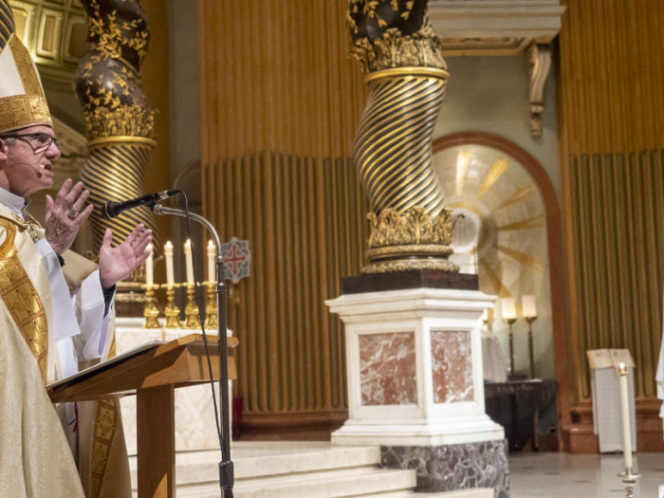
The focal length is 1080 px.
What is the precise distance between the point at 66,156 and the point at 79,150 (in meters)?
0.16

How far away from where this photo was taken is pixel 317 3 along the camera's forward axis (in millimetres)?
11283

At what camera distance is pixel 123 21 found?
727 centimetres

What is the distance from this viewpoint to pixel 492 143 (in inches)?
489

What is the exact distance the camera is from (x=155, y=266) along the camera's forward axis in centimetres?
1178

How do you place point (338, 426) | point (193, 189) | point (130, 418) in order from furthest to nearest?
point (193, 189) > point (338, 426) > point (130, 418)

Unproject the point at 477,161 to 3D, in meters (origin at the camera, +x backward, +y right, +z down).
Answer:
(-12.53, 1.69, -1.01)

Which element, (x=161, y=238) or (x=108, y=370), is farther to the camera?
(x=161, y=238)

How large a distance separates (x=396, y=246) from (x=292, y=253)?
451cm

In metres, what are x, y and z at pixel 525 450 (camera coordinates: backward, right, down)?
(-11.88, 2.13, 2.22)

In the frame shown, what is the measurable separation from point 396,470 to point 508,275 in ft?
21.5

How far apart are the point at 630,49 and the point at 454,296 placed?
21.3ft

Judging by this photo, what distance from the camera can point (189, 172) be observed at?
12.6 m

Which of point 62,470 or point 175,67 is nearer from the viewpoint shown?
point 62,470

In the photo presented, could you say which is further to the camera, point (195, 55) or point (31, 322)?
point (195, 55)

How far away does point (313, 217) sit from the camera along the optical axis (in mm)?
11010

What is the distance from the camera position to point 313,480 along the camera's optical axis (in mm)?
5673

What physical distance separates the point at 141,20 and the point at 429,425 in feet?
11.2

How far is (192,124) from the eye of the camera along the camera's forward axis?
1257 centimetres

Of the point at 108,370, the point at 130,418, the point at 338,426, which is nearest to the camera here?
the point at 108,370

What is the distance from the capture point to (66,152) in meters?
12.4

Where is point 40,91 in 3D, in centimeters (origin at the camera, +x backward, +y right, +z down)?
(-308, -83, -45)

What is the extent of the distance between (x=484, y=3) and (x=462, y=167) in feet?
6.58
